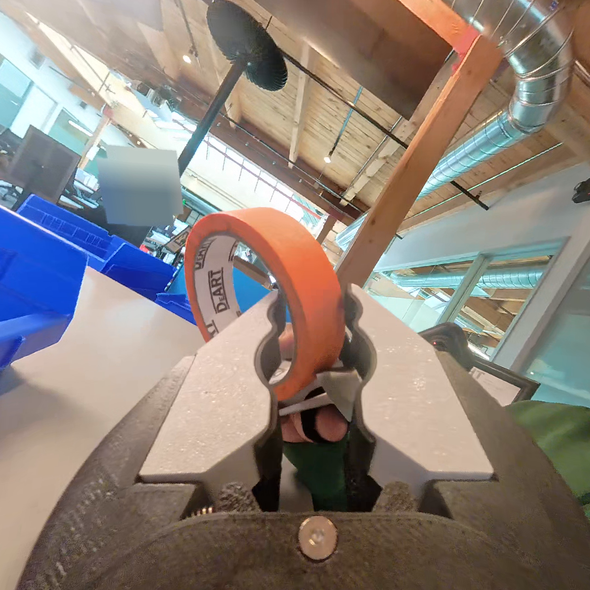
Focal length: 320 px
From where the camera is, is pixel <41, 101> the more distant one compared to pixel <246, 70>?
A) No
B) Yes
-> B)
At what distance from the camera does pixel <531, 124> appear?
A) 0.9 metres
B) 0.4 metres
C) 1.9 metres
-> C)
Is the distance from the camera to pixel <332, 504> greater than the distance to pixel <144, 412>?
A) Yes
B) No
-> A)
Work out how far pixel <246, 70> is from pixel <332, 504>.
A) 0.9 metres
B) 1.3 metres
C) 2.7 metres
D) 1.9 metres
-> D)
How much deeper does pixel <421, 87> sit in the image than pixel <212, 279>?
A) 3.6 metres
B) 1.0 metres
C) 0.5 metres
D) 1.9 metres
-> D)
